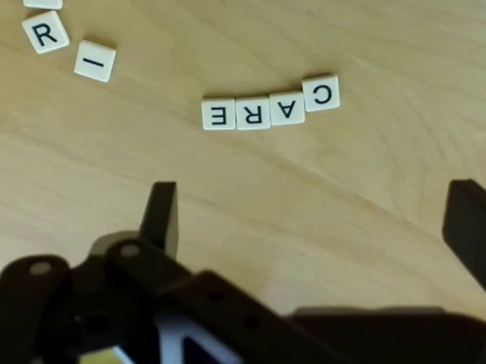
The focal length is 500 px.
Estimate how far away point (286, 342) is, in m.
0.078
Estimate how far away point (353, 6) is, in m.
0.250
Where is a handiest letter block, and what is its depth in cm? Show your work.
Position in the image: (218, 108)
Endpoints: (201, 114), (235, 114)
Apparent size = 235 − 201 = 34 px
True size ≈ 1.9 cm
Distance from the camera = focal length × true size ÷ apparent size = 500 × 1.9 ÷ 34 = 27.9 cm
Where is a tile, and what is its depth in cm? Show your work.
Position in the image: (44, 29)
Endpoints: (37, 15), (54, 49)
Apparent size = √((54 − 37)² + (49 − 15)²) = 38 px
True size ≈ 1.9 cm
Distance from the camera = focal length × true size ÷ apparent size = 500 × 1.9 ÷ 38 = 25.0 cm
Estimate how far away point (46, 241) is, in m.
0.337
